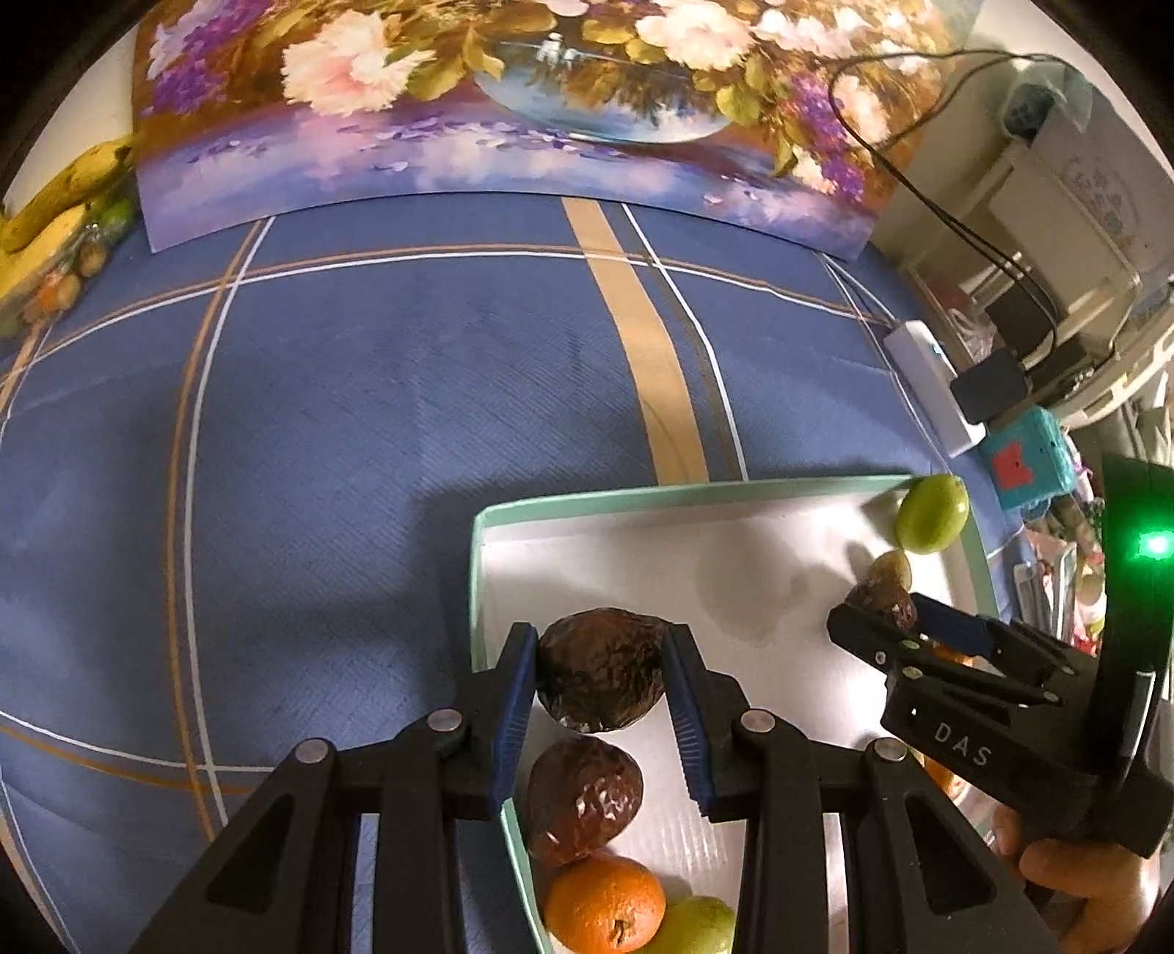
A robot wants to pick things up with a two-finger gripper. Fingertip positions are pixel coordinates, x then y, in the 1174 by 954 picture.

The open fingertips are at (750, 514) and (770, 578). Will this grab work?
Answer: No

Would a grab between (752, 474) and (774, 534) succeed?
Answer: Yes

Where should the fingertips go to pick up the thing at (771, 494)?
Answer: [[747, 473], [765, 536]]

